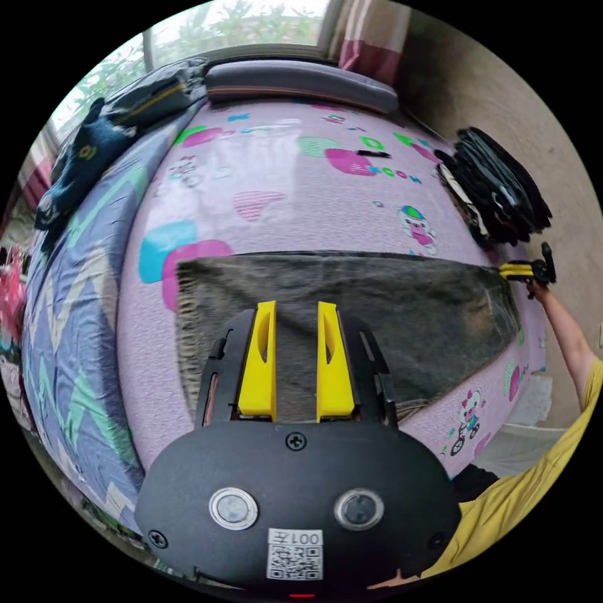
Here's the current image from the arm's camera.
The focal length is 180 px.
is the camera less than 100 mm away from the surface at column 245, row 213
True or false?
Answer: false
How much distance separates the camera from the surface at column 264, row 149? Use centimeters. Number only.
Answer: 37.8
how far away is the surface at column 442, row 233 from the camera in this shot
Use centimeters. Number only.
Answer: 40.7
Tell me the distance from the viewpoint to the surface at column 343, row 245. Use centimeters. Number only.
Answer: 33.2
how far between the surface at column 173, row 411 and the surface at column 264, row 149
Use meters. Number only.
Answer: 0.655
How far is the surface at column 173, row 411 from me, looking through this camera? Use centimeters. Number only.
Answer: 22.3
